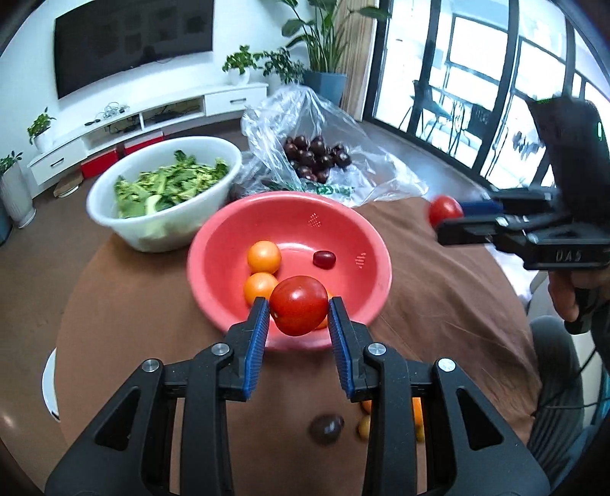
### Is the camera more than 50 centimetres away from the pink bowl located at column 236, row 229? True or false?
False.

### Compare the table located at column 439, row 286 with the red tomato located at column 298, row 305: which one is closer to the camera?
The red tomato.

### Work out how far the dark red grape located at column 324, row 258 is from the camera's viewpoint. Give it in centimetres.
28 centimetres.

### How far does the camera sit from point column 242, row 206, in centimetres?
27 centimetres.

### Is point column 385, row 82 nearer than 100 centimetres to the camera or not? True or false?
False.

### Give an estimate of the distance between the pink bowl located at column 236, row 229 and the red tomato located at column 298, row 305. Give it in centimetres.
18 centimetres.

